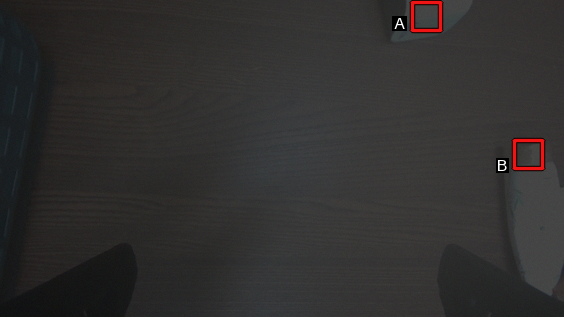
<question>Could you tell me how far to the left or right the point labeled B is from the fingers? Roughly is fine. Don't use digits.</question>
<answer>right thirty-one centimetres</answer>
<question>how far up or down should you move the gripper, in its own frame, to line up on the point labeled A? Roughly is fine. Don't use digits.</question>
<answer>up eight centimetres</answer>
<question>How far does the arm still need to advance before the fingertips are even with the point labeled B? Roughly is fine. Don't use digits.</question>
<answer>twenty-five centimetres</answer>
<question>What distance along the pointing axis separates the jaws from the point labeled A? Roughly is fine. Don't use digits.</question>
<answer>thirty centimetres</answer>
